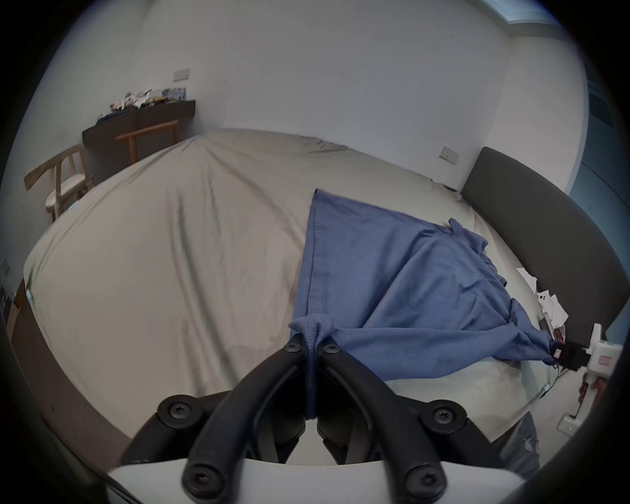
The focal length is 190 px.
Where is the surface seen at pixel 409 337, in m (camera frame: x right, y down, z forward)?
(0.114, 0.102, 0.193)

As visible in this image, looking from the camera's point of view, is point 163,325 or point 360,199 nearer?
point 163,325

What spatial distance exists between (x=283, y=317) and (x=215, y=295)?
0.095 meters

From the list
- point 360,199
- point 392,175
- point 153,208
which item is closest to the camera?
point 153,208

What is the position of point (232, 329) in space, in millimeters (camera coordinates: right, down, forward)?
(-97, 89, 193)

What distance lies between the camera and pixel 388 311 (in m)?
0.229

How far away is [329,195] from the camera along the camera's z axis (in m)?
0.463

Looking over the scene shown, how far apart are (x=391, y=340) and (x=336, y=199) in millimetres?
355

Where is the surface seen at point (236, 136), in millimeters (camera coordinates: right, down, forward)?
(-460, -679, 888)

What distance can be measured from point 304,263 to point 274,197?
0.742ft

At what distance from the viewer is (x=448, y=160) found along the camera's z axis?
1.107 metres

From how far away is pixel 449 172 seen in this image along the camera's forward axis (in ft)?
3.823

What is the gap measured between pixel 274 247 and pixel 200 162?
0.500 meters

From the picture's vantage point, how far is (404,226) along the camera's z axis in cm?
41.5

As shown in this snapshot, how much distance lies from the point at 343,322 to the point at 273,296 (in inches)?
3.79

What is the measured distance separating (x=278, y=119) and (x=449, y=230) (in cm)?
123.9

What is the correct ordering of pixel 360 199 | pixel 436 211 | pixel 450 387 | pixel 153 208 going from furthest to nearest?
pixel 436 211 → pixel 360 199 → pixel 153 208 → pixel 450 387

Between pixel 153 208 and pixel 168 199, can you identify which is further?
pixel 168 199

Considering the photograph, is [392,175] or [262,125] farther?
[262,125]

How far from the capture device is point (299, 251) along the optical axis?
0.313 metres

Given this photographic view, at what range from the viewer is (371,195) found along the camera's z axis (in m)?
0.579

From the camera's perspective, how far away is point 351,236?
1.150 feet

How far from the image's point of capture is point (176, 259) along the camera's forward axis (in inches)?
9.38
